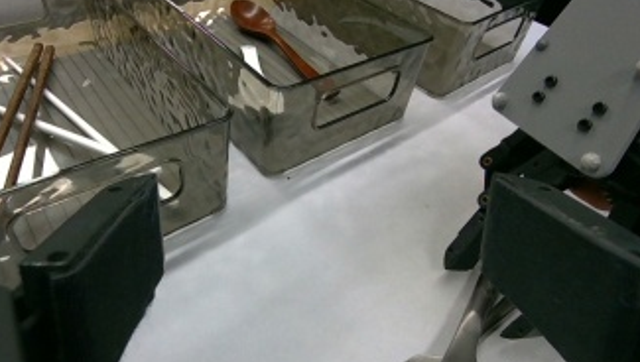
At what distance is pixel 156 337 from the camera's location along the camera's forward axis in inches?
8.34

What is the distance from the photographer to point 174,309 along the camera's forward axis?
0.224m

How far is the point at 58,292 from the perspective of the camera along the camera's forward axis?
0.060m

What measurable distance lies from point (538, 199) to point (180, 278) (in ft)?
0.665

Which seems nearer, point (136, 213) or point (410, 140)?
point (136, 213)

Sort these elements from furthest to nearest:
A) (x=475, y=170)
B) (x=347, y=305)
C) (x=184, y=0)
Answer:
(x=184, y=0), (x=475, y=170), (x=347, y=305)

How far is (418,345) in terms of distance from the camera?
23.4 cm

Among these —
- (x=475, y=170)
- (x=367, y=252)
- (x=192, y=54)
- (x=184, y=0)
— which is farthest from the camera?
(x=184, y=0)

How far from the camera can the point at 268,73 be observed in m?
0.396

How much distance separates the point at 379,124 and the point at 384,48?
6.8 cm

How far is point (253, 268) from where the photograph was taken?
0.821 ft

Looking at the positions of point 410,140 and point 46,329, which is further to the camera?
point 410,140

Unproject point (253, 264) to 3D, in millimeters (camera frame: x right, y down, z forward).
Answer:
(-40, 49, 252)

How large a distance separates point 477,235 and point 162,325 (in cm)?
17.8

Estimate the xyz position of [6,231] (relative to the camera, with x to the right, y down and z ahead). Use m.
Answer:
(-0.138, 0.022, 0.177)

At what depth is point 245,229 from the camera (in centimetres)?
26.9

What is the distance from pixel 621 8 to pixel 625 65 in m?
0.020

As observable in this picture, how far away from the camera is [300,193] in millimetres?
298

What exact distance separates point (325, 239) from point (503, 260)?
18.7cm

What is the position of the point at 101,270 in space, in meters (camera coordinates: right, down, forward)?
(-0.036, 0.015, 0.069)

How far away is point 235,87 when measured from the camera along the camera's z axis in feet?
0.938

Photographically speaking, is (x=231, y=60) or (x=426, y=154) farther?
(x=426, y=154)

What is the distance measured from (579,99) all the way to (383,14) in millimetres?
220
